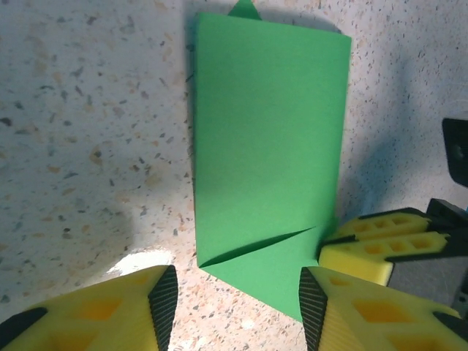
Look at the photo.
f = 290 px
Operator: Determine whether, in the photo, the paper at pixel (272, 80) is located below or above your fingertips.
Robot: The paper at pixel (272, 80) appears above the fingertips in the photo.
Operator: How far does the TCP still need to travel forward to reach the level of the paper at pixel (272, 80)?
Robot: That'd be 5.8 cm.
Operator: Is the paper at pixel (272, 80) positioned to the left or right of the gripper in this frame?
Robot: Right, no doubt.
